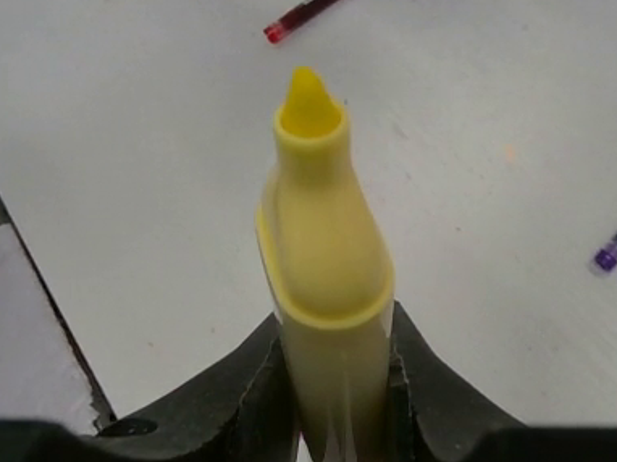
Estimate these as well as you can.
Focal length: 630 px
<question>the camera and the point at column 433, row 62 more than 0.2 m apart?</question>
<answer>yes</answer>
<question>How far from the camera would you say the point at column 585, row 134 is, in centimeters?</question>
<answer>28.5 cm</answer>
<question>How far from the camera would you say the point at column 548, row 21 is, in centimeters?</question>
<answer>30.9 cm</answer>
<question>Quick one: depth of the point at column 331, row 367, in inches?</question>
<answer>3.3 in</answer>
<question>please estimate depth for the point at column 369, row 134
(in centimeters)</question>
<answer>33.1 cm</answer>
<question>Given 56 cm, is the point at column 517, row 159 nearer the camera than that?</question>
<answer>yes</answer>
